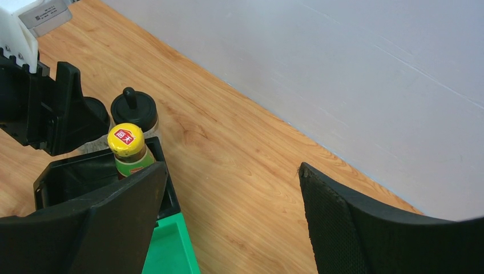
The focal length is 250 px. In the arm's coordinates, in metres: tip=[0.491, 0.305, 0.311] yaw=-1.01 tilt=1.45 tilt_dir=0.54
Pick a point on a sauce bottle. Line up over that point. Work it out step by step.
Sauce bottle: pixel (133, 155)
Going straight down, the gripper lands at: (196, 245)
Error right in the picture ≈ -0.082 m
Error up in the picture ≈ 0.052 m
Picture right, in the arm's axes = (cos(yaw), sin(yaw)) = (cos(-1.01), sin(-1.01)) = (0.532, -0.847)
Picture up, in the arm's axes = (-sin(yaw), cos(yaw)) = (0.847, 0.532)
Move = error right × picture right + error up × picture up = -0.082 × (0.532, -0.847) + 0.052 × (0.847, 0.532) = (0.000, 0.097) m
Target = tip + move = (0.491, 0.305) + (0.000, 0.097) = (0.491, 0.402) m
Length of the move = √(0.000² + 0.097²) = 0.097 m
Already lined up (within 0.02 m)? 0.097 ≥ 0.02, so no
